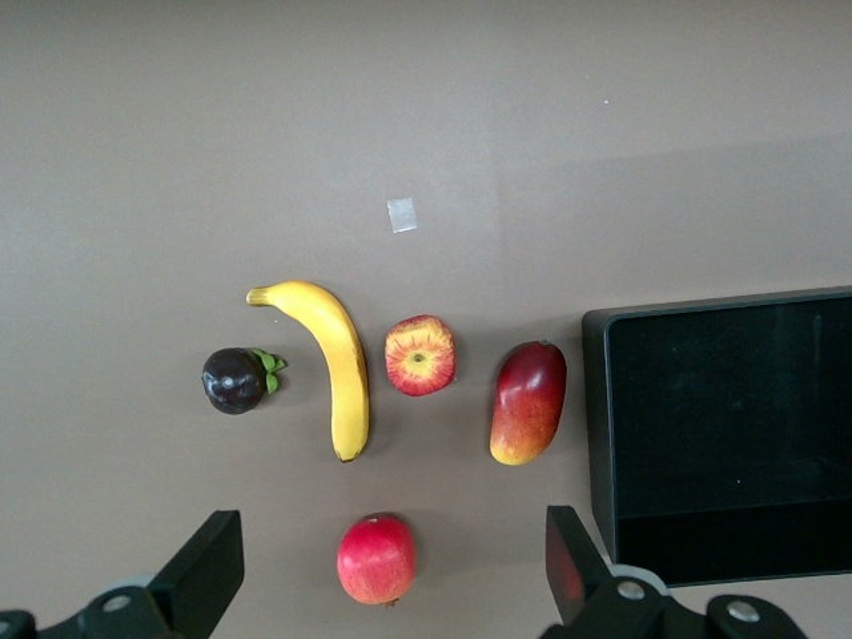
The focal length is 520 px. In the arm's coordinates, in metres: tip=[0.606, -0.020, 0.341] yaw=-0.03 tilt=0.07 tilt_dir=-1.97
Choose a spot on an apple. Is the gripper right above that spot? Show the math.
Apple: at (421, 356)
Where the gripper would land: (426, 347)
Offset right in the picture ≈ -0.005 m
Offset up in the picture ≈ -0.007 m
Picture right, in the arm's axes = (cos(yaw), sin(yaw)) = (cos(-0.03), sin(-0.03)) = (1.000, -0.030)
Picture up, in the arm's axes = (-sin(yaw), cos(yaw)) = (0.030, 1.000)
Move = offset right × picture right + offset up × picture up = -0.005 × (1.000, -0.030) + (-0.007) × (0.030, 1.000) = (-0.005, -0.007) m
Goal = tip + move = (0.606, -0.020) + (-0.005, -0.007) = (0.601, -0.027) m
Distance to move = √((-0.005)² + (-0.007)²) = 0.009 m
Lined up (within 0.02 m)? 0.009 < 0.02, so yes
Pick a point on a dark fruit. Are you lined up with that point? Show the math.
Dark fruit: at (234, 381)
Where the gripper would land: (426, 347)
Offset right in the picture ≈ -0.174 m
Offset up in the picture ≈ -0.030 m
Picture right, in the arm's axes = (cos(yaw), sin(yaw)) = (cos(-0.03), sin(-0.03)) = (1.000, -0.030)
Picture up, in the arm's axes = (-sin(yaw), cos(yaw)) = (0.030, 1.000)
Move = offset right × picture right + offset up × picture up = -0.174 × (1.000, -0.030) + (-0.030) × (0.030, 1.000) = (-0.175, -0.025) m
Goal = tip + move = (0.606, -0.020) + (-0.175, -0.025) = (0.431, -0.045) m
Distance to move = √((-0.175)² + (-0.025)²) = 0.177 m
Lined up (within 0.02 m)? 0.177 ≥ 0.02, so no
